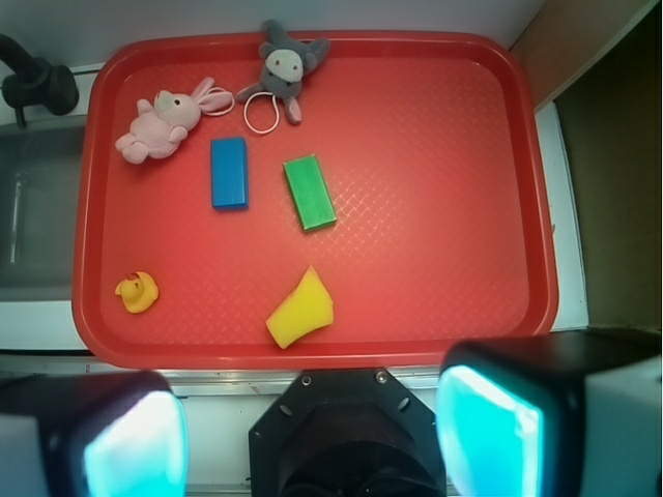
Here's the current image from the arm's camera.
distance camera the spot at pixel 393,241
Give it in centimeters. 28.9 centimetres.
Tell me the distance between the camera and the spot at pixel 39,70. Give it in centimeters. 27.3 centimetres.
need distance the spot at pixel 517,32 to the spot at pixel 440,46
Give it in centimeters. 7.3 centimetres.
